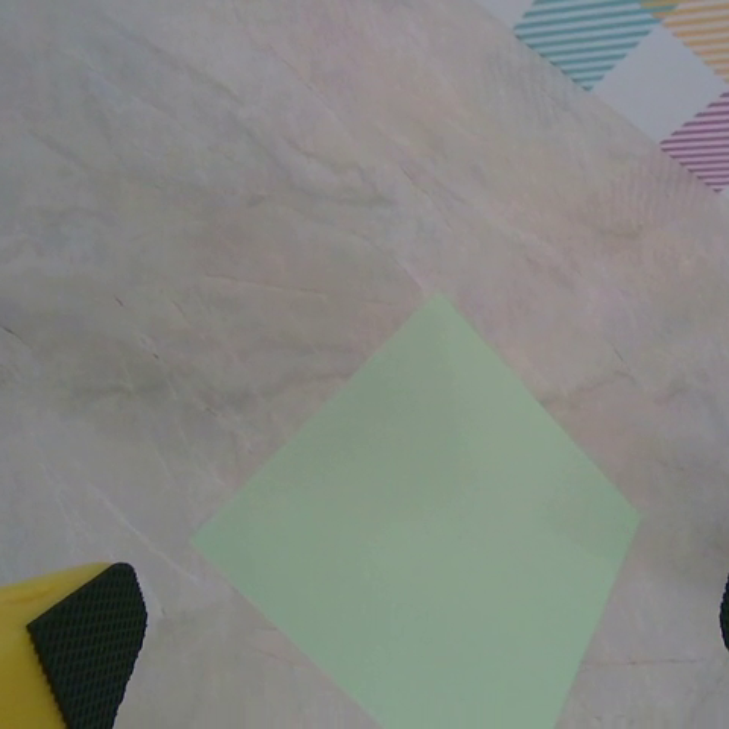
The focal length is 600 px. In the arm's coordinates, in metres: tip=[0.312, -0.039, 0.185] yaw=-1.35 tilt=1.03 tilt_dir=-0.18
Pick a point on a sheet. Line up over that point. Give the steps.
Sheet: pixel (426, 532)
Spot straight below the gripper: (182, 629)
Error right in the picture ≈ 0.105 m
Error up in the picture ≈ 0.045 m
Picture right, in the arm's axes = (cos(yaw), sin(yaw)) = (cos(-1.35), sin(-1.35)) = (0.219, -0.976)
Picture up, in the arm's axes = (-sin(yaw), cos(yaw)) = (0.976, 0.219)
Move = error right * picture right + error up * picture up = 0.105 * (0.219, -0.976) + 0.045 * (0.976, 0.219) = (0.067, -0.093) m
Goal = tip + move = (0.312, -0.039) + (0.067, -0.093) = (0.379, -0.132) m
Length of the move = sqrt(0.067^2 + (-0.093)^2) = 0.115 m
Lined up to begin with (within 0.02 m)? 0.115 >= 0.02, so no
